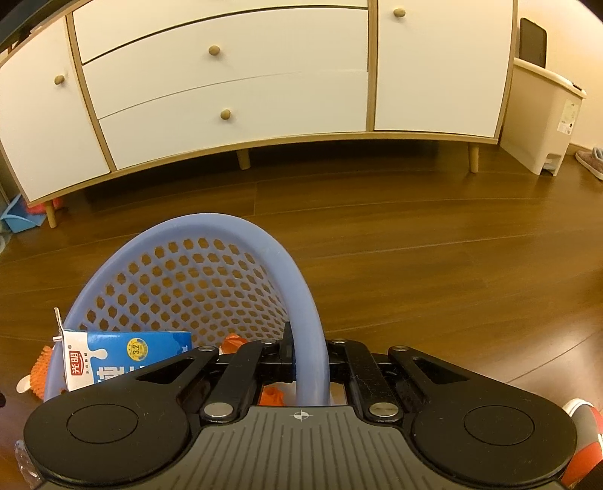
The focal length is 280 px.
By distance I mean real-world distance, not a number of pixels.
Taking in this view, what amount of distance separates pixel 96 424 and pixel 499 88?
81.0 centimetres

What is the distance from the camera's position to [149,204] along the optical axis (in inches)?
25.55

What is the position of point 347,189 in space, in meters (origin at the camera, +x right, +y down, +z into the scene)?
(0.116, -0.159, 0.620)

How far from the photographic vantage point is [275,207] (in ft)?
1.920

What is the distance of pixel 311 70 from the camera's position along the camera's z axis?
17.64 inches

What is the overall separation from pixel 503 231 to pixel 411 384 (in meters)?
0.619

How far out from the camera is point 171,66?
40.6 centimetres

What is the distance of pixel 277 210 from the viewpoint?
22.69 inches

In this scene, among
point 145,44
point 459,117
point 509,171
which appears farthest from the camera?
point 509,171

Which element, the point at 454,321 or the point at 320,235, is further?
the point at 320,235

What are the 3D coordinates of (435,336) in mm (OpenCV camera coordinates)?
(198, 111, 356)

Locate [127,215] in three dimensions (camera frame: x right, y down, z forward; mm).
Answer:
(-435, -114, 626)

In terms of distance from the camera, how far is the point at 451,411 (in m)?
0.051

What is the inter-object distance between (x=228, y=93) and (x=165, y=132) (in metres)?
0.158

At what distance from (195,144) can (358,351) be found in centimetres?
57.5

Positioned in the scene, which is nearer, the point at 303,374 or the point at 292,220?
the point at 303,374

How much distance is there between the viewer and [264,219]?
560mm

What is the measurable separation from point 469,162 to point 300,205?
0.523 metres

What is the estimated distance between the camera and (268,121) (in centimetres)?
51.9

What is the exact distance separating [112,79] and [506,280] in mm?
861

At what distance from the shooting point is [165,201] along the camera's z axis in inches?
25.48

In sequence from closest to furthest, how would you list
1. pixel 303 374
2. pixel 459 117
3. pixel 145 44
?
pixel 303 374 < pixel 145 44 < pixel 459 117

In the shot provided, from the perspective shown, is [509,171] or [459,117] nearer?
[459,117]
